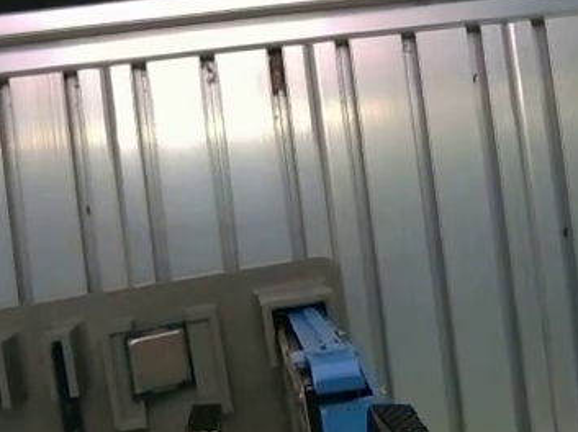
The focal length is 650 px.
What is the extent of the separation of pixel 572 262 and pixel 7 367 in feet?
1.082

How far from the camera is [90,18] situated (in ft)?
1.202

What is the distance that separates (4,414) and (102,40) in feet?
0.727

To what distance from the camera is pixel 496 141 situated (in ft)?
1.287

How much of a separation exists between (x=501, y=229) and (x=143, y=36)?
24.2 centimetres

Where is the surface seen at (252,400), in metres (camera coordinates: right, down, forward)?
(-0.021, 0.104, 0.372)

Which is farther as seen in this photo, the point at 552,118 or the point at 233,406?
the point at 552,118

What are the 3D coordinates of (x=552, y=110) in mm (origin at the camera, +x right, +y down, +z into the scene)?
(159, -64, 396)

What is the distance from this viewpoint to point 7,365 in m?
0.342

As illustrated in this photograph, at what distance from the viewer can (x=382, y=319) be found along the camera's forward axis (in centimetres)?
38.8

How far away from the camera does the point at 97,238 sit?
373mm

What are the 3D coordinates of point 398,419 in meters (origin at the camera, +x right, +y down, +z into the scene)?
(0.024, 0.045, 0.149)

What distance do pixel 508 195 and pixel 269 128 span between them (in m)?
0.148

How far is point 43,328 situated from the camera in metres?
0.360

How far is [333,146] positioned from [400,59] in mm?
66

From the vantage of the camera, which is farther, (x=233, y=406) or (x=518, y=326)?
(x=518, y=326)

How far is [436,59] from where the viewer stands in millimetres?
387

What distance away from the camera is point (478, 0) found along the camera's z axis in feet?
1.270

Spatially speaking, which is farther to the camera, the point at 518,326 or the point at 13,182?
the point at 518,326

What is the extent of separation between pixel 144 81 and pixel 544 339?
28.2 centimetres

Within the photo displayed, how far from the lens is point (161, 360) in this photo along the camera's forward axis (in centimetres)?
35.8
